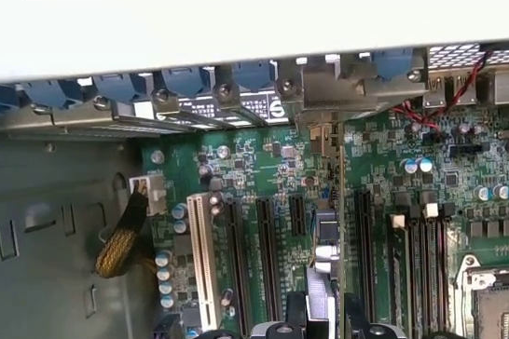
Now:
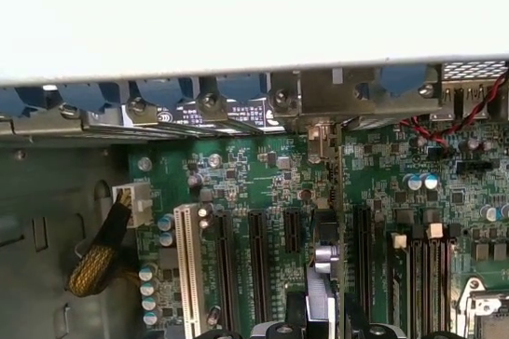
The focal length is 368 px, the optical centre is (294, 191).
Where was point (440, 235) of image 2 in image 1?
[436, 214]
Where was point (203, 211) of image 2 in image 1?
[214, 199]
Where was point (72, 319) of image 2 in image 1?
[98, 300]
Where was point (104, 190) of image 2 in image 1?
[121, 182]
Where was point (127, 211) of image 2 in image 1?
[145, 200]
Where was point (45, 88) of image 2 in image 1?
[80, 82]
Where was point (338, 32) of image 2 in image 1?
[336, 25]
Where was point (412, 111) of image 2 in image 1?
[402, 94]
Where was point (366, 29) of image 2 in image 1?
[358, 22]
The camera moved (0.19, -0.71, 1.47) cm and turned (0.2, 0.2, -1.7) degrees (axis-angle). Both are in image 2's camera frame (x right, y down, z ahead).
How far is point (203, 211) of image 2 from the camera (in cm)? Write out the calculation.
In image 1: (214, 199)
Lens distortion: small
Without the rotation = (214, 199) rotated by (-0.2, -0.2, 1.7) degrees = (212, 198)
Parallax in y = 198 − 211 = -13 px
Pixels from centre = 198 − 191 = 7 px
Depth = (focal length × move down − pixels from centre × move ahead) ÷ parallax = (368 × (-0.71) − 7 × 1.47) ÷ (-13) = (-261.28 − 10.29) ÷ (-13) = -271.57 ÷ (-13) = 20.9 cm
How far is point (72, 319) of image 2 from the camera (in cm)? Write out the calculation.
In image 1: (98, 300)
Lens distortion: small
Without the rotation = (98, 300) rotated by (-0.2, -0.2, 1.7) degrees = (93, 296)
Parallax in y = 296 − 319 = -23 px
Pixels from centre = 296 − 191 = 105 px
Depth = (focal length × move down − pixels from centre × move ahead) ÷ parallax = (368 × (-0.71) − 105 × 1.47) ÷ (-23) = (-261.28 − 154.35) ÷ (-23) = -415.63 ÷ (-23) = 18.1 cm
